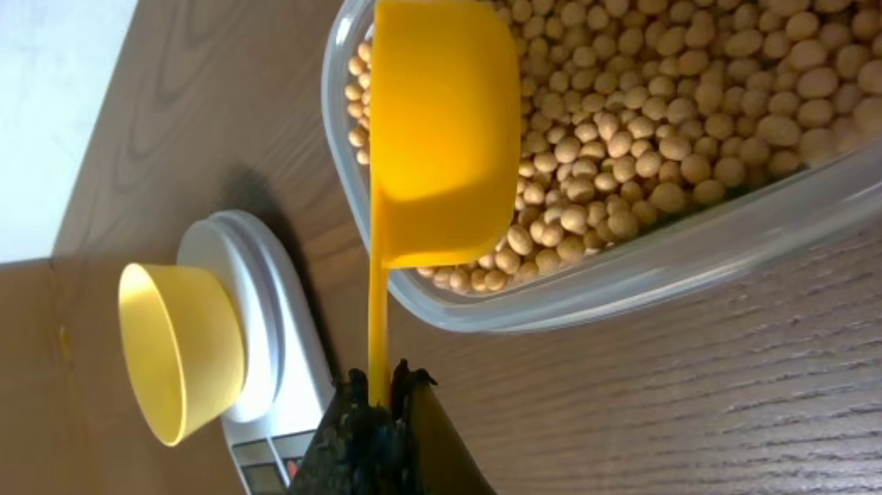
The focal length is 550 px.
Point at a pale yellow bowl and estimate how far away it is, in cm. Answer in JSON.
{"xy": [181, 337], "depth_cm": 31.0}
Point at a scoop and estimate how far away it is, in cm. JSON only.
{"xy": [445, 112], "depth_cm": 10.4}
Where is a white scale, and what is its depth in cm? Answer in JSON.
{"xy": [230, 245], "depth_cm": 34.5}
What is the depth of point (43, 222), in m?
0.91
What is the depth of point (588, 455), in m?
0.21
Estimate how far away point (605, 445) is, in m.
0.21
